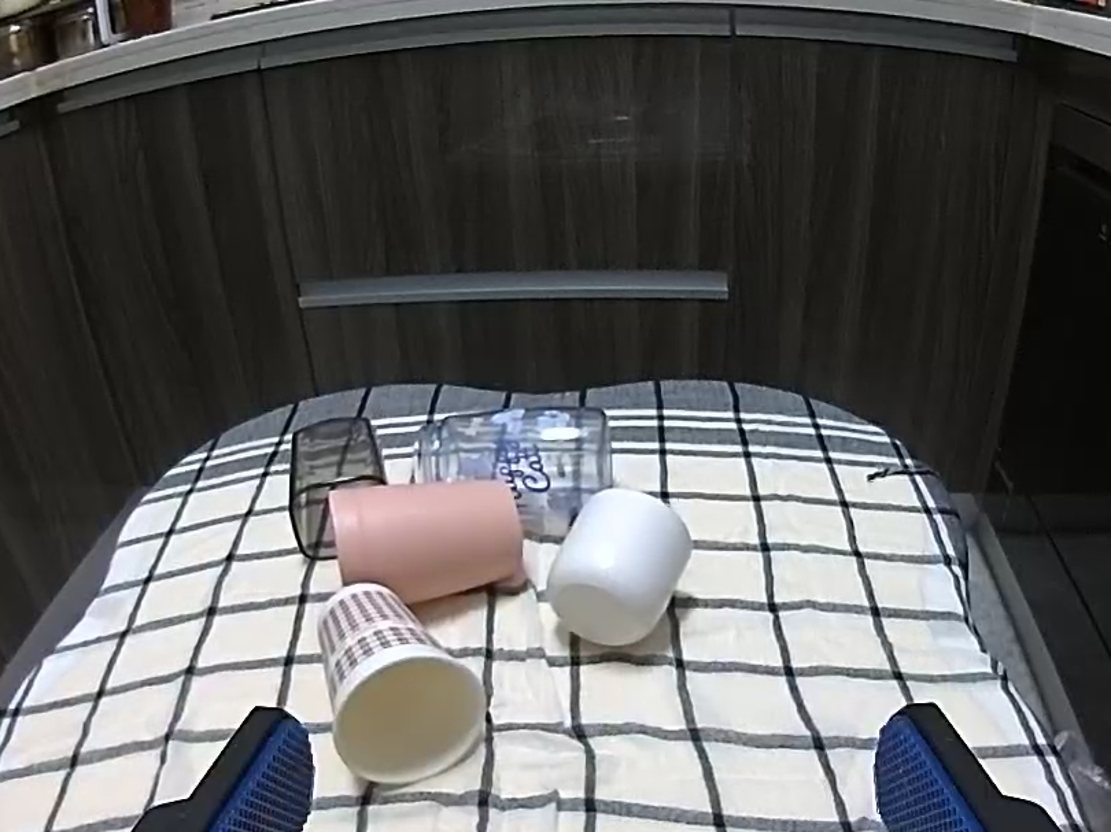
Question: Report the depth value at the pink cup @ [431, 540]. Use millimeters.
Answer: 460 mm

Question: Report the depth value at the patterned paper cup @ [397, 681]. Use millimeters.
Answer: 359 mm

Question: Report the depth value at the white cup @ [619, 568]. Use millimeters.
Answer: 427 mm

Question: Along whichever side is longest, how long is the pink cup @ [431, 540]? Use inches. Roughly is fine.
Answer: 4 in

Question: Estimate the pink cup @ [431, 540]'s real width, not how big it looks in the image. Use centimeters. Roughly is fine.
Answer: 7 cm

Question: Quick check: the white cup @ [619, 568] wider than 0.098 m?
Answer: No

